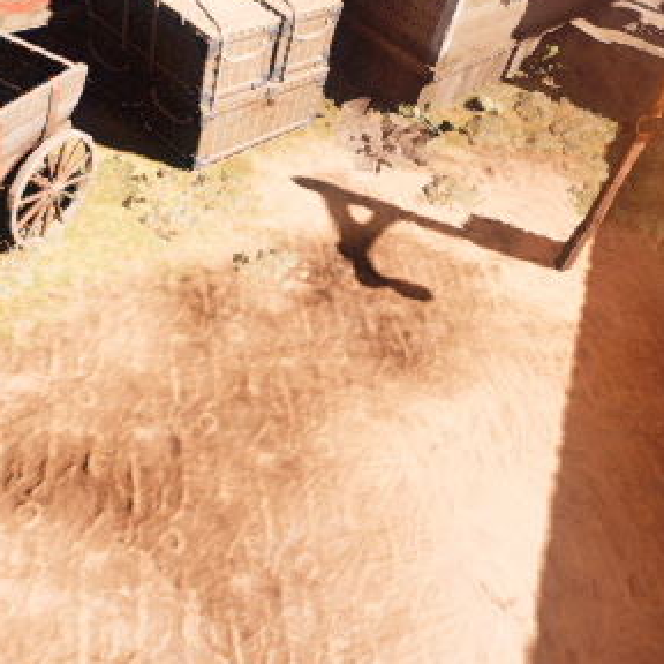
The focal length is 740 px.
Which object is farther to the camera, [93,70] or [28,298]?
[93,70]

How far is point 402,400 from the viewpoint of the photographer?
7061mm

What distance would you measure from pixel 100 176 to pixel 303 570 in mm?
4484

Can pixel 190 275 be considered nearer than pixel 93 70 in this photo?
Yes

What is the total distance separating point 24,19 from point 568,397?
6.97 meters

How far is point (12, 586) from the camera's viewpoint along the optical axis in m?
5.46

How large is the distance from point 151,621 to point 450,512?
2.39 meters

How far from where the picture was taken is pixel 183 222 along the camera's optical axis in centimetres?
787

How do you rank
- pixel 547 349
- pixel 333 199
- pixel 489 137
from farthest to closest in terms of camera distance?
pixel 489 137 → pixel 333 199 → pixel 547 349

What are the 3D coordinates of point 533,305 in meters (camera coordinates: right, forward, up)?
(2.31, 8.27, 0.33)

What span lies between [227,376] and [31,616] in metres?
2.23

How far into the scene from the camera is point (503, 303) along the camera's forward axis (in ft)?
26.9

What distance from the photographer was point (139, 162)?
8.33 metres

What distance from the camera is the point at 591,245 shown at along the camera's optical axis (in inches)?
366

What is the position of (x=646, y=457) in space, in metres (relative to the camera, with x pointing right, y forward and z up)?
(3.10, 7.26, -1.19)

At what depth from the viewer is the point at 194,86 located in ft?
25.1

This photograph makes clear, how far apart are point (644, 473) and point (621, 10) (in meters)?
9.62

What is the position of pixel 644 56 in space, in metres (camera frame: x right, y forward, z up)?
(5.34, 11.46, 4.68)

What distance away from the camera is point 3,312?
6.73m

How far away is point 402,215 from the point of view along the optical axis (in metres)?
8.77

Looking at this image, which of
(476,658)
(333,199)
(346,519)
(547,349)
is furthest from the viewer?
(333,199)

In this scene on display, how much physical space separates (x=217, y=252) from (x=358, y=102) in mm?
3269

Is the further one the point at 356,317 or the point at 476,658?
the point at 356,317
